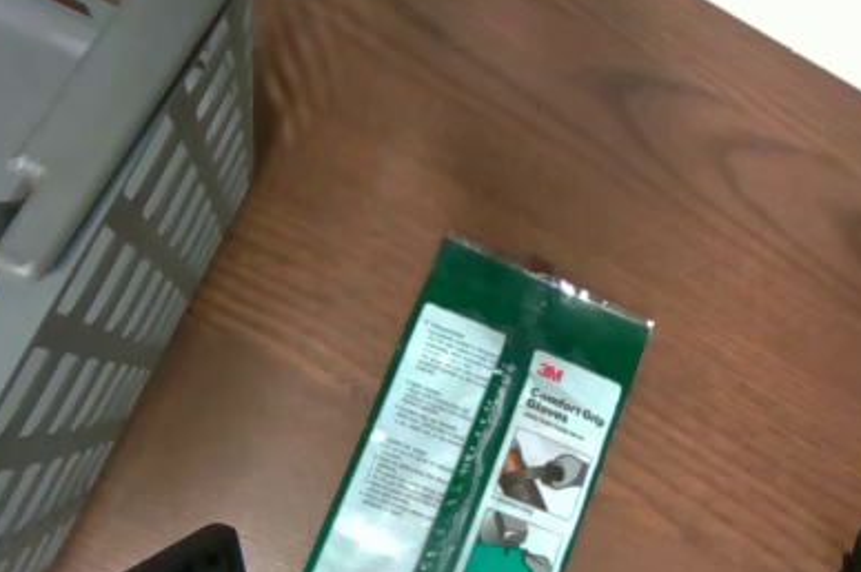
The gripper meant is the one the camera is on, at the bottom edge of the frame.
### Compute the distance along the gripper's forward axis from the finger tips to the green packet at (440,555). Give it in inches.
8.9 inches

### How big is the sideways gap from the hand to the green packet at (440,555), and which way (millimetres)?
left by 55 millimetres

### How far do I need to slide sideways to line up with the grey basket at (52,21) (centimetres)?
left by 25.3 centimetres

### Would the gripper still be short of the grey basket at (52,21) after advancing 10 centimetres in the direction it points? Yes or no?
yes

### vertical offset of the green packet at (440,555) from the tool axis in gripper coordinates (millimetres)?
down by 224 millimetres

